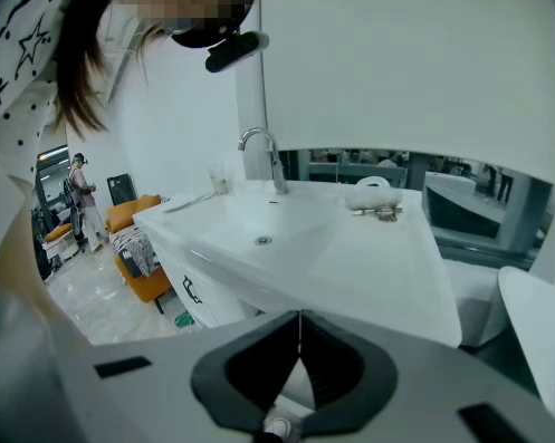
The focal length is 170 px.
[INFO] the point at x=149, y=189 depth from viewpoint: 1963 mm
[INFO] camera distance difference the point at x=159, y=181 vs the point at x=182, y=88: 720 mm
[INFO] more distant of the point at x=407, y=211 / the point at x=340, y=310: the point at x=407, y=211
